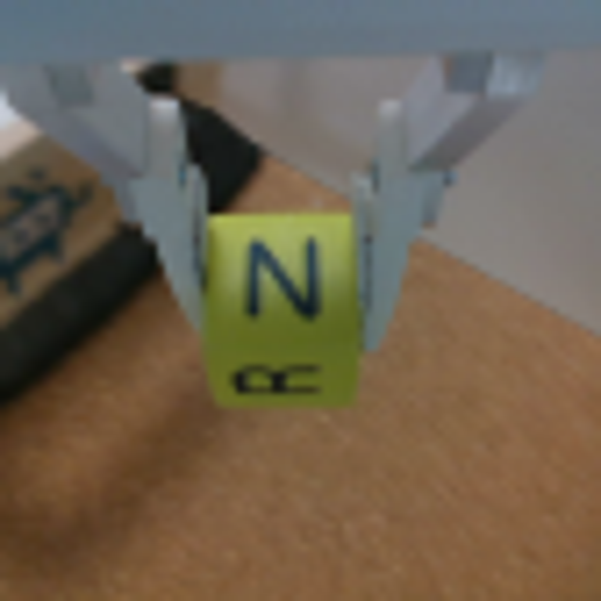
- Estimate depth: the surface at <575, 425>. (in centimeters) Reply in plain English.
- The camera is separated from the surface at <575, 425> by 41.1cm.
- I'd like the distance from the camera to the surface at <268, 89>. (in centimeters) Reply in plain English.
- The surface at <268, 89> appears at a camera distance of 40.6cm.
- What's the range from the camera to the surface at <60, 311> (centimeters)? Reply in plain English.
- The surface at <60, 311> is at a depth of 38.9cm.
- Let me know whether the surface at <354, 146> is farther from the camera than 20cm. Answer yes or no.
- yes
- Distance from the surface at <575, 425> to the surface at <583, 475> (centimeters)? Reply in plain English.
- Between the surface at <583, 475> and the surface at <575, 425>, the distance is 2.7cm.
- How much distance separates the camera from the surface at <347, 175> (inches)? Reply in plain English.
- The surface at <347, 175> appears at a camera distance of 16.4in.
